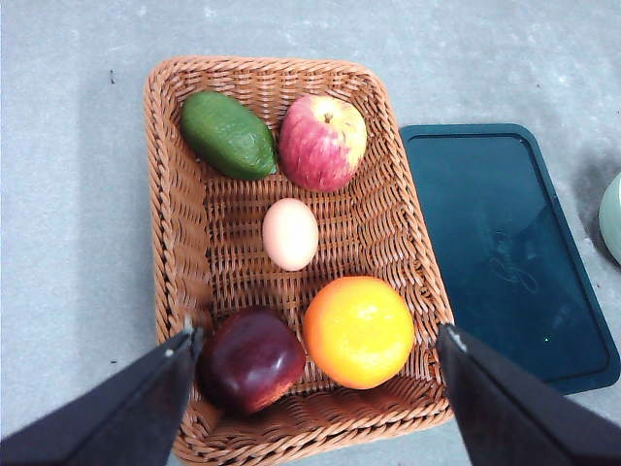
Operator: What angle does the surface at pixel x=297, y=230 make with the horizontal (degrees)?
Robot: 4°
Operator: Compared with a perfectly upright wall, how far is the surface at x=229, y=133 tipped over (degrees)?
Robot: 66°
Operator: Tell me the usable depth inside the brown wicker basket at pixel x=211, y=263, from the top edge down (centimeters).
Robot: 5.7 centimeters
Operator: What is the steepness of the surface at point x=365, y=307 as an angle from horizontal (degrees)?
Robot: 10°
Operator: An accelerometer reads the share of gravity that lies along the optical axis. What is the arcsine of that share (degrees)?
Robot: 65°
